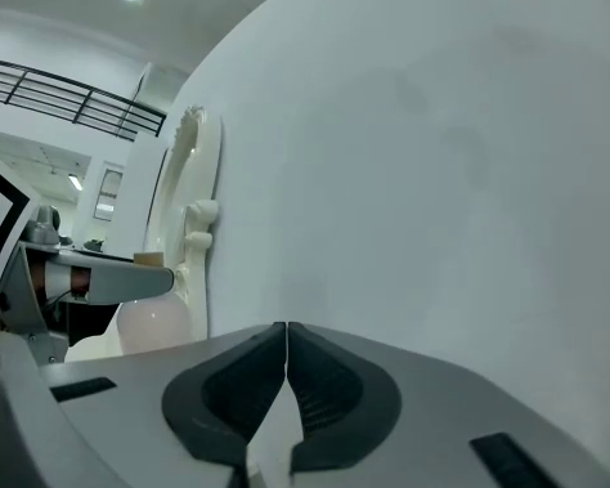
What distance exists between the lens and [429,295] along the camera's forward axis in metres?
0.14

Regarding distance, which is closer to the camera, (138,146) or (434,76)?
(434,76)

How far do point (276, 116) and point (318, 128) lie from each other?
11.9cm

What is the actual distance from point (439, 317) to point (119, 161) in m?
4.38

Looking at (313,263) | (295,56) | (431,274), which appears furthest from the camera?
(295,56)

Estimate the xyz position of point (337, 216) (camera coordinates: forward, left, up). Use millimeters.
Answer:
(196, -34, 27)

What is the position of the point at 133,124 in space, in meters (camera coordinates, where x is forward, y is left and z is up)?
(2.764, 3.641, 2.518)

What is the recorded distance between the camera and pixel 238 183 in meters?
0.34

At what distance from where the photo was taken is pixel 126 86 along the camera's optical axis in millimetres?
2603

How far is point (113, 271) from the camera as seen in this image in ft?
0.34

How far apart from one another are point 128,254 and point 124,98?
441.8 centimetres

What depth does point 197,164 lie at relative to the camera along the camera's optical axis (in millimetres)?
384

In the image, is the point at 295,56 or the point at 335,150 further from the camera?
the point at 295,56

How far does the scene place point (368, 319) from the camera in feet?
0.53

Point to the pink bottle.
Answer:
[147, 328]

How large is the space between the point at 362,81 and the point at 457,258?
0.22m

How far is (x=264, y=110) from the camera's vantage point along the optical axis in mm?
327

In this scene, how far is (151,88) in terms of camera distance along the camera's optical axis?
9.705ft
